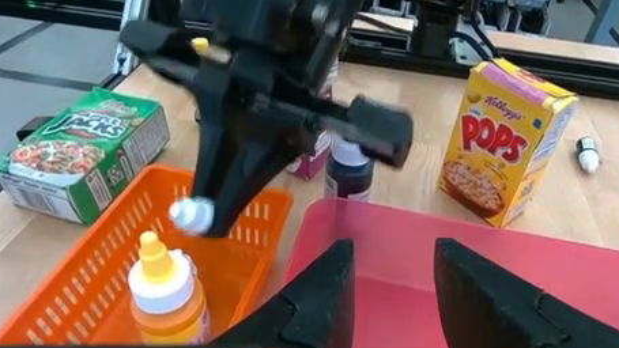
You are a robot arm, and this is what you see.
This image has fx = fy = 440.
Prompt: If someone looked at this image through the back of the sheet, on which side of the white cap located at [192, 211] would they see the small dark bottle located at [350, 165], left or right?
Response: Left.

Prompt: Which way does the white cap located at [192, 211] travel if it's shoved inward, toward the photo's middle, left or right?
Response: Right.

